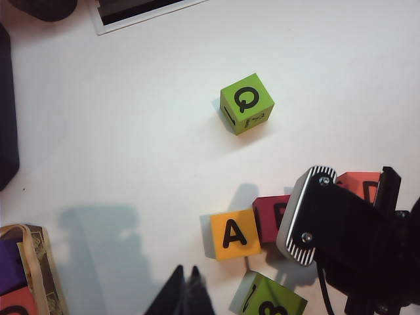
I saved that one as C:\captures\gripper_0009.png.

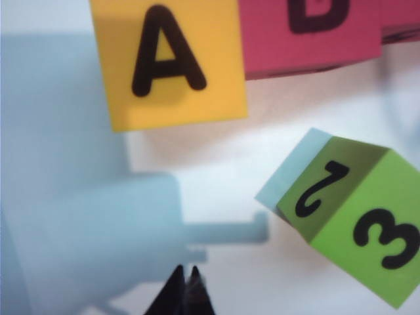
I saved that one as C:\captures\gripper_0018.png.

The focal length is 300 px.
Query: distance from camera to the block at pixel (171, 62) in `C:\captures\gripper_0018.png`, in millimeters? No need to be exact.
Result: 106 mm.
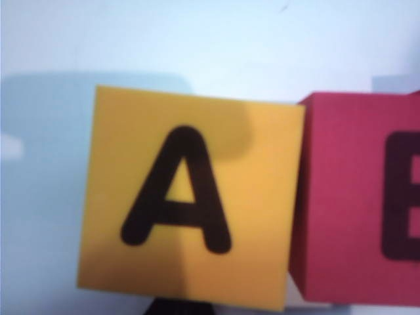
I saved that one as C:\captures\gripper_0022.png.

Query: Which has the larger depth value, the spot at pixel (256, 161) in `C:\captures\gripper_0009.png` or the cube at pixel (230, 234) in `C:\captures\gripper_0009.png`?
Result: The spot at pixel (256, 161) in `C:\captures\gripper_0009.png`.
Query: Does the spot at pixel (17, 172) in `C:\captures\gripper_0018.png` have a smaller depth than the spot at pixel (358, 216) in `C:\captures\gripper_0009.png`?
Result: Yep.
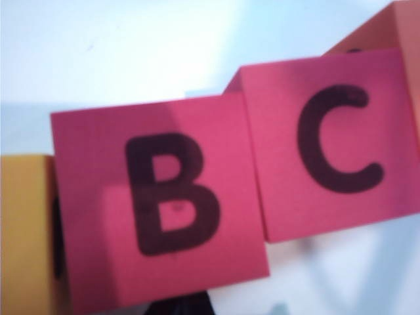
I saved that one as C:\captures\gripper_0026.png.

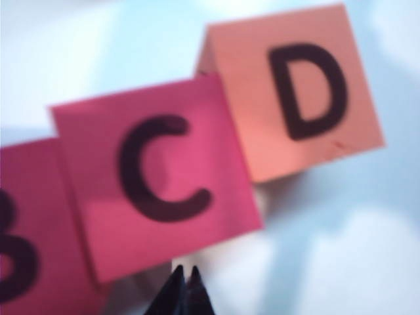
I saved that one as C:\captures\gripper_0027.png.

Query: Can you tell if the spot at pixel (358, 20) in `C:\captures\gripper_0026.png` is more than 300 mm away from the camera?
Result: Nope.
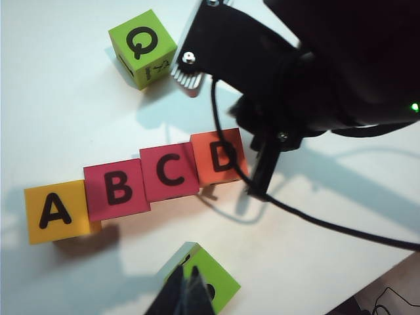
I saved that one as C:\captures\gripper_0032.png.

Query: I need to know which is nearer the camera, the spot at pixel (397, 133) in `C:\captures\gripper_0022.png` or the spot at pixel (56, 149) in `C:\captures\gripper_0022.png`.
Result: The spot at pixel (397, 133) in `C:\captures\gripper_0022.png`.
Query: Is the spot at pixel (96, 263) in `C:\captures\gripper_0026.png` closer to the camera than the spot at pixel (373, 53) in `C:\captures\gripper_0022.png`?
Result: Yep.
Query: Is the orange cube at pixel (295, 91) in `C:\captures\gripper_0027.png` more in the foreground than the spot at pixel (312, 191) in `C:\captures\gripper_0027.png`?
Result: Yep.
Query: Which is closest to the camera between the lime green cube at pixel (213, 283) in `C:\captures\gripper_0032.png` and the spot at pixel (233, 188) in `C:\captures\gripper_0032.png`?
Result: The lime green cube at pixel (213, 283) in `C:\captures\gripper_0032.png`.
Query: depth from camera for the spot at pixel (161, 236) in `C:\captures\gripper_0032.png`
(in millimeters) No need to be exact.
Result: 322 mm.
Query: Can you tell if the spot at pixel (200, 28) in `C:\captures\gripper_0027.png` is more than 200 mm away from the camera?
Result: Nope.
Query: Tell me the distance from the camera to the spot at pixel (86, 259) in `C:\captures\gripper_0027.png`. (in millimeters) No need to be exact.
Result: 83 mm.
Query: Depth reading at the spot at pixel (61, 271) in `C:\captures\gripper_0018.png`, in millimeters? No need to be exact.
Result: 170 mm.
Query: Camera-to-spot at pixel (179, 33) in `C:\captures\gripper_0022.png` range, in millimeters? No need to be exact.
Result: 121 mm.
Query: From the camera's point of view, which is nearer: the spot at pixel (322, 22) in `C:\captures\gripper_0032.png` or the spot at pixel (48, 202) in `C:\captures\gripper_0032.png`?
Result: The spot at pixel (322, 22) in `C:\captures\gripper_0032.png`.
